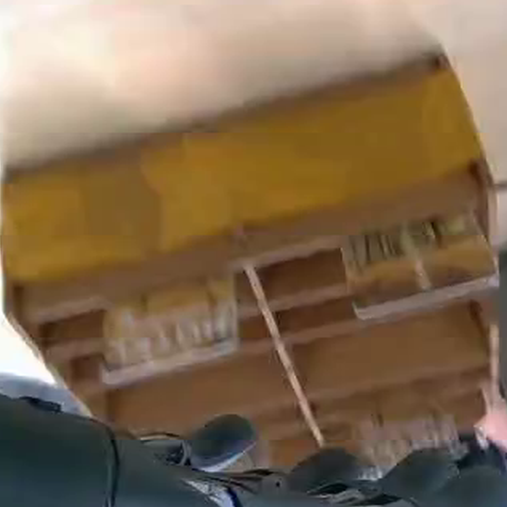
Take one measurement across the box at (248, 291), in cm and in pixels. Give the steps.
Actual span: about 20.5 cm
Endpoints: (40, 348), (491, 226)
Apparent span = sqrt((491 - 40)^2 + (348 - 226)^2) = 467 px
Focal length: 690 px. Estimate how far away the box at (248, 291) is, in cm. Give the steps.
Distance = focal length * actual span / apparent span = 690 * 20.5 / 467 = 30.3 cm
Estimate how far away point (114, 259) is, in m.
0.292
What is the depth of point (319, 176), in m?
0.289
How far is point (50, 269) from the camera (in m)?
0.295
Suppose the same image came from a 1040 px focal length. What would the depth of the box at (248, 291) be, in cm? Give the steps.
Distance = focal length * actual span / apparent span = 1040 * 20.5 / 467 = 45.7 cm
